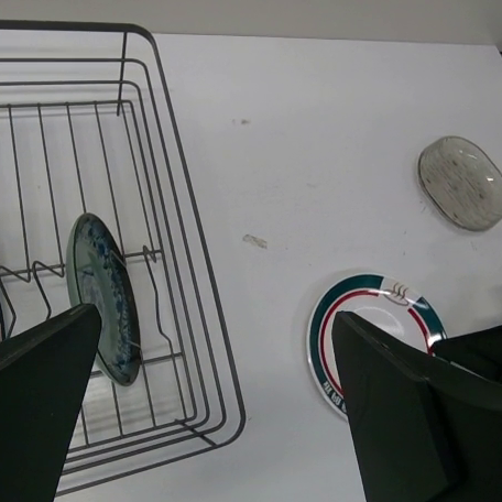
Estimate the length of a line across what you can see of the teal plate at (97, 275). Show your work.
Physical size ~ 14.4 cm
Opposite edges: (79, 218), (126, 384)
Size in pixels = sqrt((126 - 79)**2 + (384 - 218)**2) = 173 px
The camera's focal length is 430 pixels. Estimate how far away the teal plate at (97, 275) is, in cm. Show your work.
Depth = focal length * physical size / size in pixels = 430 * 14.4 / 173 = 35.8 cm
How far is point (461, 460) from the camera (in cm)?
6.6
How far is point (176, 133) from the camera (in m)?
0.426
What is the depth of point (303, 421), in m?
0.456
